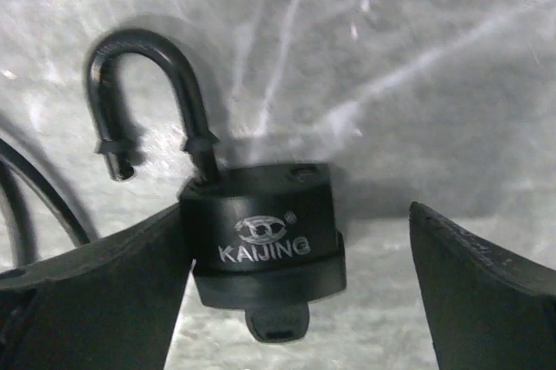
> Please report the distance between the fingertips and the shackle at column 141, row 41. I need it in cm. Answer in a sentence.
It's 8.2cm.
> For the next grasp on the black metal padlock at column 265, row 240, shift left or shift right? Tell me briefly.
Left, as far as I can tell.
